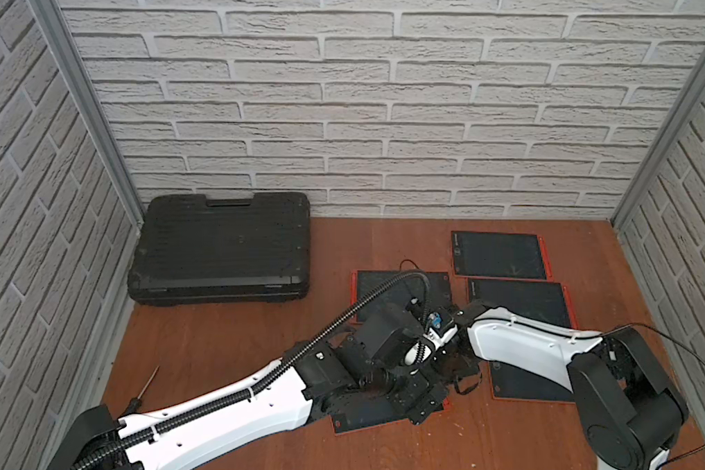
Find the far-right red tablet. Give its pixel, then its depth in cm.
(500, 254), 116.1 cm
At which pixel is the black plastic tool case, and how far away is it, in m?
(189, 248), 1.069 m
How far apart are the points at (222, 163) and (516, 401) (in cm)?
80.6
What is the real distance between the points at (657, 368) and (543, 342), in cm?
11.6
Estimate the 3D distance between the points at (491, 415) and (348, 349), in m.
0.460
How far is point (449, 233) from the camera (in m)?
1.204
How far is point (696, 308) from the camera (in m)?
0.990
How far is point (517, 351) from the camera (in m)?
0.624
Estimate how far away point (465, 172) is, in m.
1.174
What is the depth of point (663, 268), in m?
1.102
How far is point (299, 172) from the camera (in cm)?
117.1
